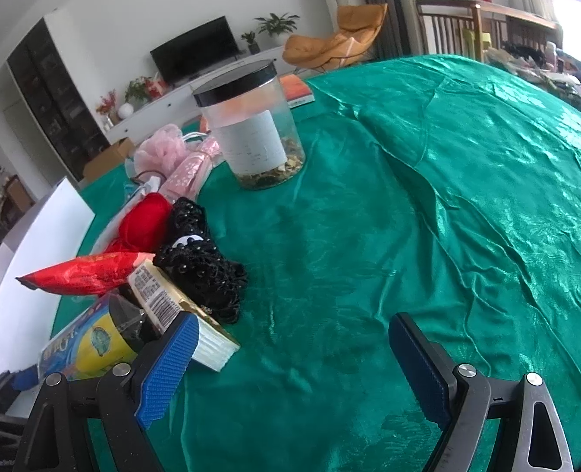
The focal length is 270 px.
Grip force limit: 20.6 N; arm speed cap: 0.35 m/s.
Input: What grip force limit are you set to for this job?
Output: My grip force limit is 20.6 N.
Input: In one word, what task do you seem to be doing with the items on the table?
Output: Sorting
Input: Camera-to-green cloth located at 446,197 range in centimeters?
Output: 18.4 cm
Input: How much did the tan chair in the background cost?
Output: Can't tell from the photo
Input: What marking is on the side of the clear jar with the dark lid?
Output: A plain white label
